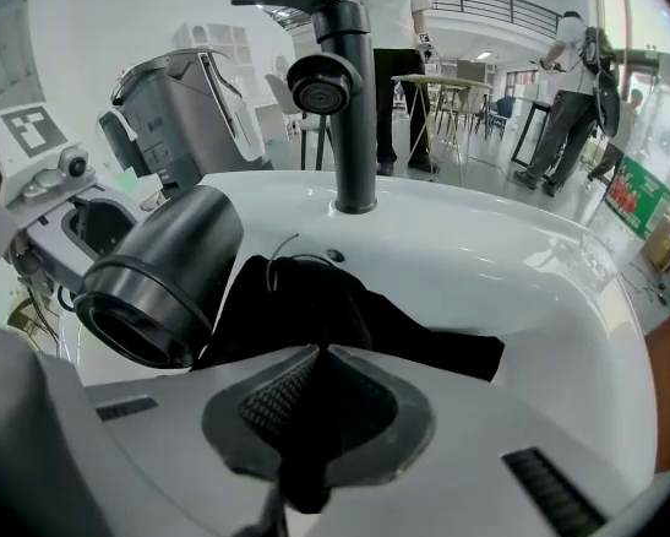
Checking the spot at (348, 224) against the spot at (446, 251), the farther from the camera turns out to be the spot at (348, 224).
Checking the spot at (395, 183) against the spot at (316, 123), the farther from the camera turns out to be the spot at (316, 123).
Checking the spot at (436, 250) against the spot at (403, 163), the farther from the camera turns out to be the spot at (403, 163).
